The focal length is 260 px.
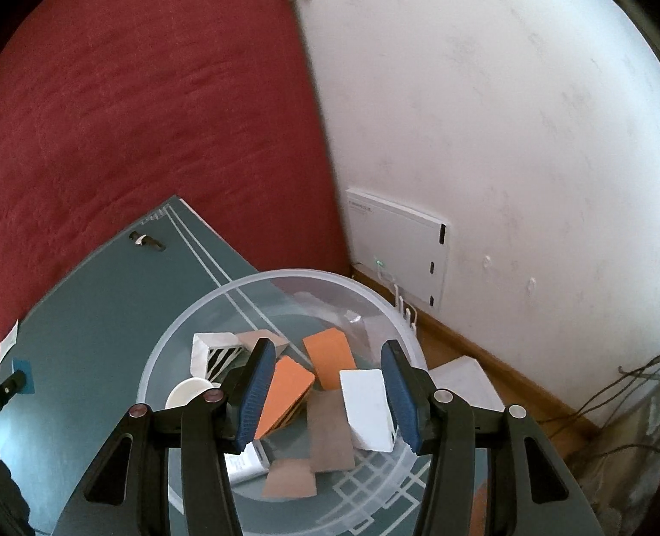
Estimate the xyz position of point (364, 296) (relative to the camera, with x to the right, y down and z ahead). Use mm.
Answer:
(28, 23, 214)

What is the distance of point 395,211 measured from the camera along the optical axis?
797mm

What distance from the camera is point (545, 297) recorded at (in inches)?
19.63

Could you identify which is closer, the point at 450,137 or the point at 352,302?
the point at 352,302

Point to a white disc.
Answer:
[188, 392]

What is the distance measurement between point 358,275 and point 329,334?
39.16 inches

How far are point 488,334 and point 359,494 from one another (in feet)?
2.56

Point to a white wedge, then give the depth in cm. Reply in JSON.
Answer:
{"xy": [364, 409], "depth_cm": 14.7}

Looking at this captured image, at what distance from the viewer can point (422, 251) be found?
793mm

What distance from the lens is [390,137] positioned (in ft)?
2.14

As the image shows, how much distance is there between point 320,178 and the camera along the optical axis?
0.90 meters

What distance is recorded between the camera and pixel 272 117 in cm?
68.4

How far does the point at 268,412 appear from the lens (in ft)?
0.49

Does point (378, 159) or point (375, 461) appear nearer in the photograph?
point (375, 461)

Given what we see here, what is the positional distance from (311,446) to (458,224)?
648mm

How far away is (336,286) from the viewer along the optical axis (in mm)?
232

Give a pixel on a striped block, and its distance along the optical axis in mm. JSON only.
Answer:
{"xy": [216, 353], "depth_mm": 197}

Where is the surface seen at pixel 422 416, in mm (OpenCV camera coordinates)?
(28, 44, 66)

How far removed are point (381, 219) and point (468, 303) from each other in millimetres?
398

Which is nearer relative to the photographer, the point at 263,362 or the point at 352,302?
the point at 263,362
